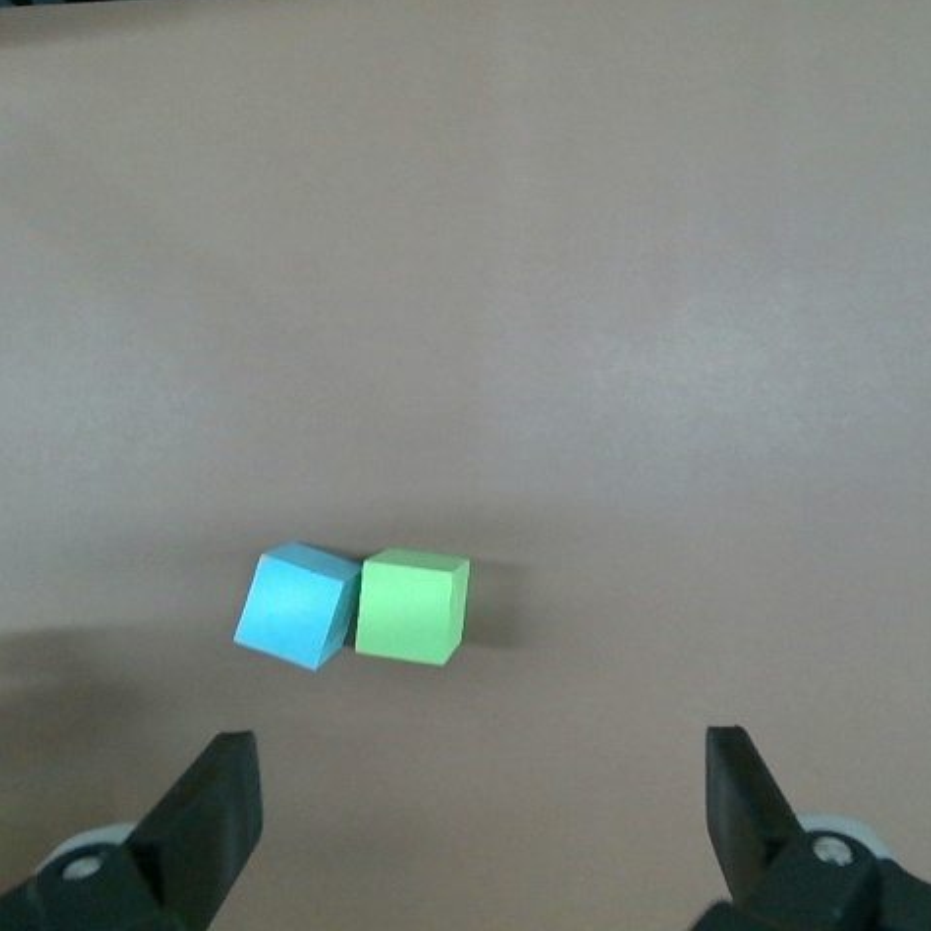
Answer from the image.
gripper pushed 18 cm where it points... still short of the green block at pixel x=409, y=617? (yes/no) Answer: yes
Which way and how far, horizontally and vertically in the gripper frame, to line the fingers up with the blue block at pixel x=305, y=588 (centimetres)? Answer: 13.5 cm left / 5.9 cm down
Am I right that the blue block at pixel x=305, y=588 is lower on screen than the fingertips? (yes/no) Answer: no
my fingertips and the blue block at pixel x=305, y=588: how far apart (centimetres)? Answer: 35.6 cm
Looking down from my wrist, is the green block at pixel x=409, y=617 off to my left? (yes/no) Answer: yes
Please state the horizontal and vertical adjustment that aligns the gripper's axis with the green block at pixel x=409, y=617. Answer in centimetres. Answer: 6.6 cm left / 7.6 cm down
